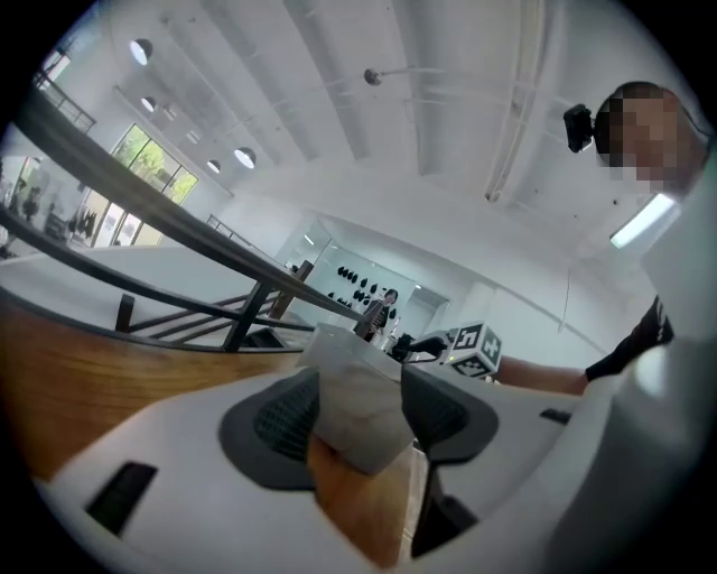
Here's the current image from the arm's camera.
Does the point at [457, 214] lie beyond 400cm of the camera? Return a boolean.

false

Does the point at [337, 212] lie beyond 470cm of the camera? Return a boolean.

false

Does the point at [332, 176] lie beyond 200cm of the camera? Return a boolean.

true

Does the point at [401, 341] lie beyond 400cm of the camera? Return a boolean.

true

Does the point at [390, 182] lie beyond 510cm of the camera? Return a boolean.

false

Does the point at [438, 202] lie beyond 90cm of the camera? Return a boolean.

true

